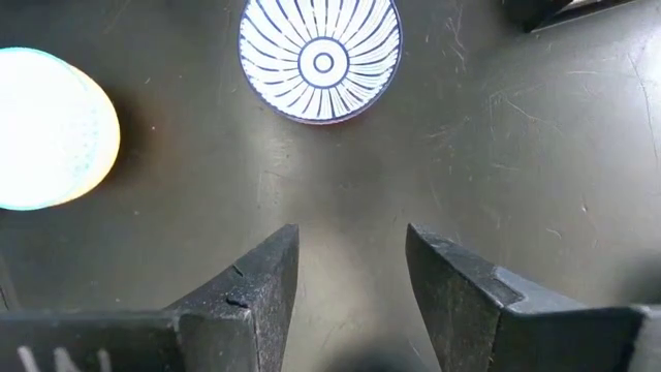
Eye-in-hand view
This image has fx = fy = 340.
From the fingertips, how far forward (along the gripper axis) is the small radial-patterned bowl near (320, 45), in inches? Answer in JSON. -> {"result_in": 8.6}
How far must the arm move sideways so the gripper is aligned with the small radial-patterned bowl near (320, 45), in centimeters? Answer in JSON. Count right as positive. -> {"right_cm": -1.6}
